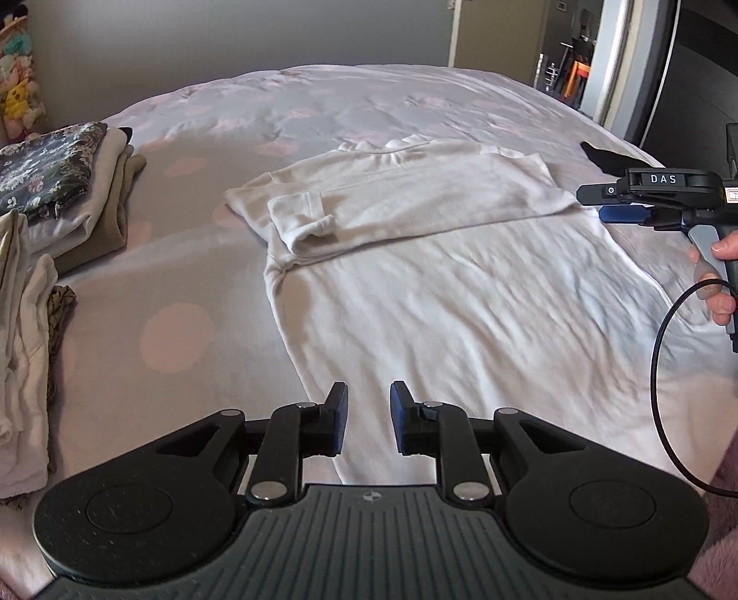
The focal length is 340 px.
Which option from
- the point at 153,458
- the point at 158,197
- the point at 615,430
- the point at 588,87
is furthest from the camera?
the point at 588,87

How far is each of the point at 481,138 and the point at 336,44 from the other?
1.47m

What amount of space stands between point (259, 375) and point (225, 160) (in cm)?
37.6

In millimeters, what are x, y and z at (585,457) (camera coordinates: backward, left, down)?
(-62, -50, 34)

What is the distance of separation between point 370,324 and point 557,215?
31.7 centimetres

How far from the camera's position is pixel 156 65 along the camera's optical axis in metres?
1.19

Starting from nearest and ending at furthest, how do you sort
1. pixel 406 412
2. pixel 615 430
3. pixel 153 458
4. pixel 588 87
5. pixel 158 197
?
pixel 153 458
pixel 406 412
pixel 615 430
pixel 158 197
pixel 588 87

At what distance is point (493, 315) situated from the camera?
0.952ft

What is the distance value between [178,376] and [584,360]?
0.34 metres

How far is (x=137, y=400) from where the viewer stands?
0.22 metres

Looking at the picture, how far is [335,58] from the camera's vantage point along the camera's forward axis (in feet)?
4.94

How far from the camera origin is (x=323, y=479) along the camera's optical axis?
20.2cm

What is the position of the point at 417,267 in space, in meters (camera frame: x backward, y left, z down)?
(-0.322, -0.045, -0.038)

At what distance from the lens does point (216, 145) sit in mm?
500

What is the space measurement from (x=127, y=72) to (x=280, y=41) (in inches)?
33.28

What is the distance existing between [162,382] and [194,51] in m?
1.85

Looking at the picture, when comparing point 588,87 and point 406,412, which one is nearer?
point 406,412

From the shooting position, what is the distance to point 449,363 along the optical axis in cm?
25.7

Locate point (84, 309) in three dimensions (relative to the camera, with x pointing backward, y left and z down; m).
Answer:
(-0.273, 0.305, 0.002)

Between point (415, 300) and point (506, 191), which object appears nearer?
point (415, 300)

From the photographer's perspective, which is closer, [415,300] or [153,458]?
[153,458]

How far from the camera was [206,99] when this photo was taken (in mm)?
721

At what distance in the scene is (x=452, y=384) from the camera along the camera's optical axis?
245 mm
